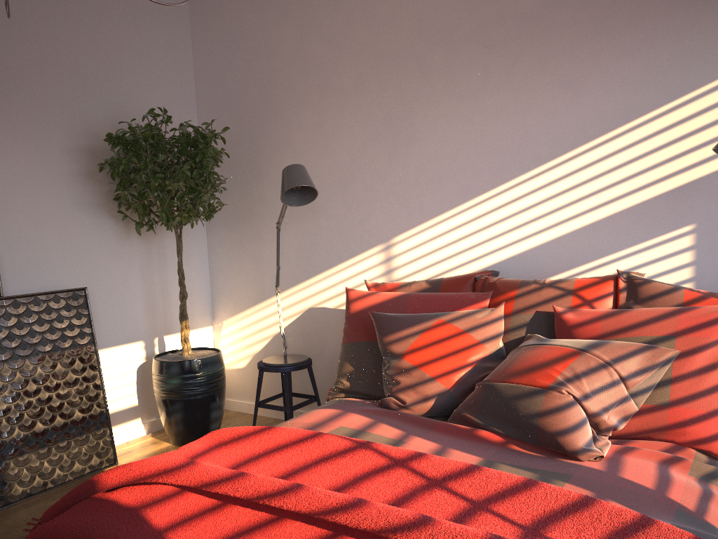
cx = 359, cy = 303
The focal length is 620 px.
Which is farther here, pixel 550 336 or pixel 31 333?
pixel 31 333

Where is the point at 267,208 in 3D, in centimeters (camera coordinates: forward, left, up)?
(408, 60, 63)

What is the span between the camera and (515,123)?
310 cm

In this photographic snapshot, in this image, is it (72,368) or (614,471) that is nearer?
(614,471)

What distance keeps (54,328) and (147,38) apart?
1.96 metres

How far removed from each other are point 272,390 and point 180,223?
1.30 meters

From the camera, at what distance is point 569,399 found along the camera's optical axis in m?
2.05

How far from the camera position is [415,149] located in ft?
11.2

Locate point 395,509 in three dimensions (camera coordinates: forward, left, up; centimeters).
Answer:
(141, -8, -47)

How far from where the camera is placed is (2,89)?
3.24 meters

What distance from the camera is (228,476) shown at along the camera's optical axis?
1.65 metres

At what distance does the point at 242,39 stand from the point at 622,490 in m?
3.51

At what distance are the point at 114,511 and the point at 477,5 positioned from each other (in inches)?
111

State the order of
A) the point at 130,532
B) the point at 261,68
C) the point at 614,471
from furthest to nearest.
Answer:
the point at 261,68
the point at 614,471
the point at 130,532

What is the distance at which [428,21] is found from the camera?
329 centimetres

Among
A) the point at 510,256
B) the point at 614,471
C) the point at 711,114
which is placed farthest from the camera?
the point at 510,256

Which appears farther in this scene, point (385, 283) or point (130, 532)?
point (385, 283)

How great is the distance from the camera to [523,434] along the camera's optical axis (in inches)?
82.8

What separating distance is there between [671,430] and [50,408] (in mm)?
2923

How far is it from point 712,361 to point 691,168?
983 mm

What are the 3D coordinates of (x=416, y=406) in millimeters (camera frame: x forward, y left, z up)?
(2499, -230, -411)

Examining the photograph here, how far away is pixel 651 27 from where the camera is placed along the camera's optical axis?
272 cm

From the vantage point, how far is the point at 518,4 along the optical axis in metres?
3.02
